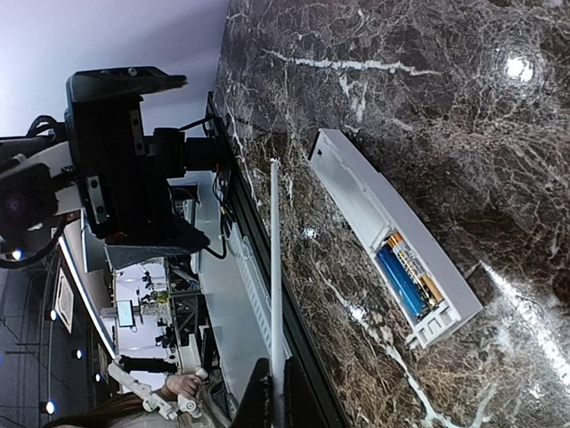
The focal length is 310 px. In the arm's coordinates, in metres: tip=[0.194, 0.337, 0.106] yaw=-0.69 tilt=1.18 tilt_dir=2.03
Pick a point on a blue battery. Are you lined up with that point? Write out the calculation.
Blue battery: pixel (398, 276)
Spot straight below the gripper: (425, 322)
Gap right in the picture ≈ -0.021 m
Gap up in the picture ≈ 0.018 m
Picture right, in the arm's axes = (cos(yaw), sin(yaw)) = (cos(-0.69), sin(-0.69)) = (0.771, -0.637)
Picture up, in the arm's axes = (-sin(yaw), cos(yaw)) = (0.637, 0.771)
Move = gap right * picture right + gap up * picture up = -0.021 * (0.771, -0.637) + 0.018 * (0.637, 0.771) = (-0.005, 0.027) m
Target = tip + move = (0.194, 0.337) + (-0.005, 0.027) = (0.189, 0.364) m
Length of the move = sqrt((-0.005)^2 + 0.027^2) = 0.027 m
Lined up (within 0.02 m)? 0.027 >= 0.02, so no
